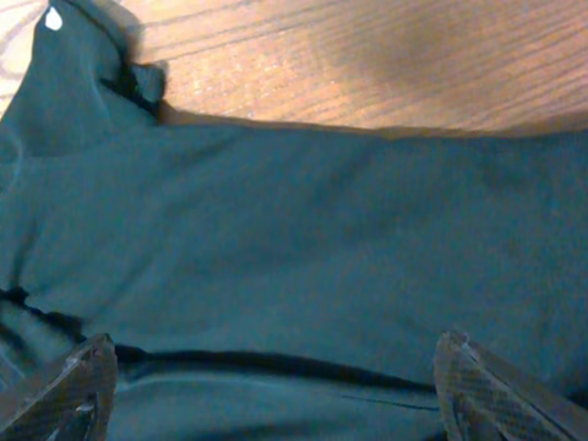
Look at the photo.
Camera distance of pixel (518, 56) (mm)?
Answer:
Around 259 millimeters
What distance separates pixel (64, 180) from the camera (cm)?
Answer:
Around 32.7 centimeters
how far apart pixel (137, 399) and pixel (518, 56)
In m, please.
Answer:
Around 0.365 meters
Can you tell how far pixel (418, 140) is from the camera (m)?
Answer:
Around 0.270 meters
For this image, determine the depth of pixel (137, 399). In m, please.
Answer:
Around 0.305 meters
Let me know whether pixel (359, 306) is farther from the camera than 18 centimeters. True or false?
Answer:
True
